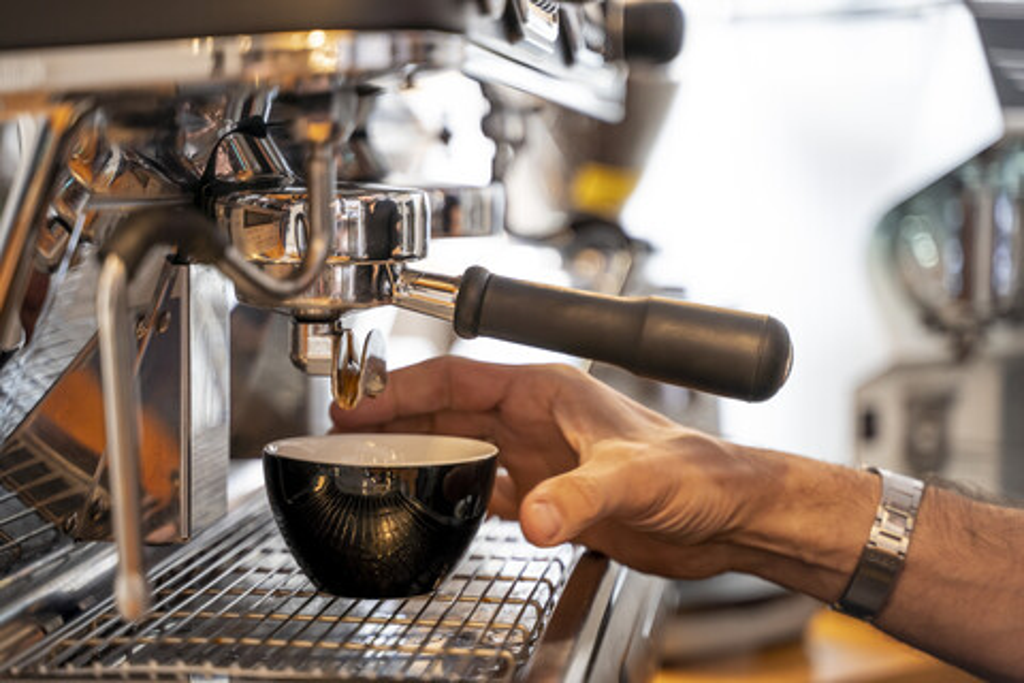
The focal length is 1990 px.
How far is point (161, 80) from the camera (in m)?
0.614
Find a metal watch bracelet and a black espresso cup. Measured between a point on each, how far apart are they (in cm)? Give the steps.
Metal watch bracelet: at (884, 547), depth ≈ 91.4 cm
Black espresso cup: at (378, 506), depth ≈ 74.9 cm
Difference in the image plane ≈ 22.3 cm
Depth difference = 91.4 - 74.9 = 16.5 cm
Total distance = √(difference in the image plane² + depth difference²) = √(22.3² + 16.5²) = 27.7 cm
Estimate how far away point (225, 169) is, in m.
0.730
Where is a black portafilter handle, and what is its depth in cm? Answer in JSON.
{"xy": [630, 331], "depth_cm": 69.9}
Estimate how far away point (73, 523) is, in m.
0.785
